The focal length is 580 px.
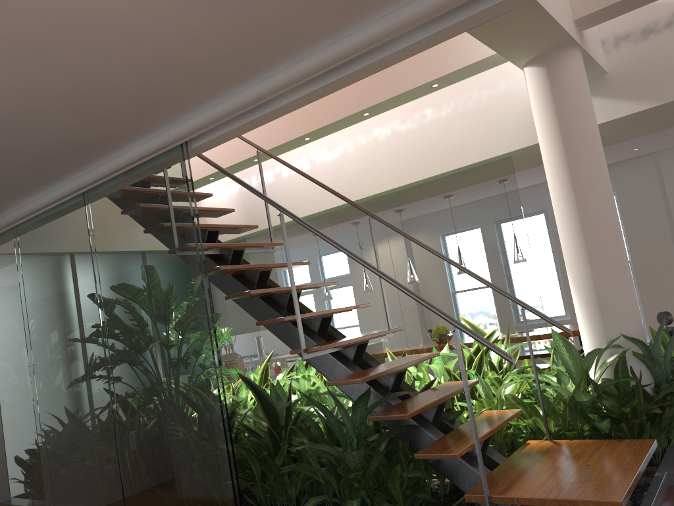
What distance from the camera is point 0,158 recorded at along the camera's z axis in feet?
9.35

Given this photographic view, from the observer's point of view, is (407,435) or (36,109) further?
(407,435)

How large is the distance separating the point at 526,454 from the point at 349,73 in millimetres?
1881

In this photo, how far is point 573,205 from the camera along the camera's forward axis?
3246 millimetres

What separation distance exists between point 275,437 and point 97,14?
2.21 metres

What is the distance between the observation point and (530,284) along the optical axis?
4.37 meters

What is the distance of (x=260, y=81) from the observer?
2.46 m

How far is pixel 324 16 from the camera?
2.04 meters

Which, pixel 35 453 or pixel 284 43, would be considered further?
pixel 35 453

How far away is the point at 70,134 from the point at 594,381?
2857 mm

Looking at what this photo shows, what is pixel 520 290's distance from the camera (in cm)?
441

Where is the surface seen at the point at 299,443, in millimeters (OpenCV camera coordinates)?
(-190, 952, 2925)

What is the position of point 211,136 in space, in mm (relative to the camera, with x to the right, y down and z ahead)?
(-618, -575, 2875)

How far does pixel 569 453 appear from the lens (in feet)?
8.54

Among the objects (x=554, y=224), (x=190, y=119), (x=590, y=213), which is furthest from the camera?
(x=554, y=224)

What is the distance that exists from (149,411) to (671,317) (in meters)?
3.57

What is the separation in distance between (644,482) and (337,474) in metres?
1.38

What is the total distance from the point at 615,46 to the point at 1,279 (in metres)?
4.53

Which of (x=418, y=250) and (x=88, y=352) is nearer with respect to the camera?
(x=88, y=352)

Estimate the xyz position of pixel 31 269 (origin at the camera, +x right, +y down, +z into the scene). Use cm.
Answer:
(-202, 11, 385)

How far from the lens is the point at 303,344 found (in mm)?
2781

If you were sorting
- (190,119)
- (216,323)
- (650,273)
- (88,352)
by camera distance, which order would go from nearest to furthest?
(190,119) → (88,352) → (216,323) → (650,273)

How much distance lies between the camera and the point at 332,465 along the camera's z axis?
8.66 feet
